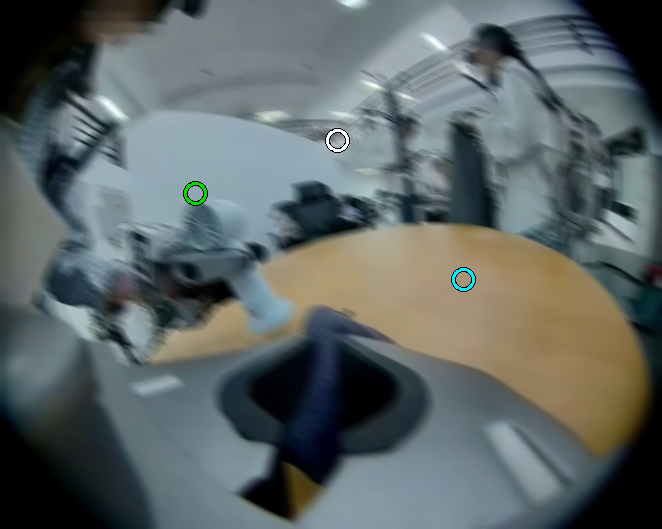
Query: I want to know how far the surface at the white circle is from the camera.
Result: 168.3 in
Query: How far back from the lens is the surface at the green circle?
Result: 68.6 in
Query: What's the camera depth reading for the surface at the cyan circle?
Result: 8.6 in
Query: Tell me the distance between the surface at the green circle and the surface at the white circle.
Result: 173.4 in
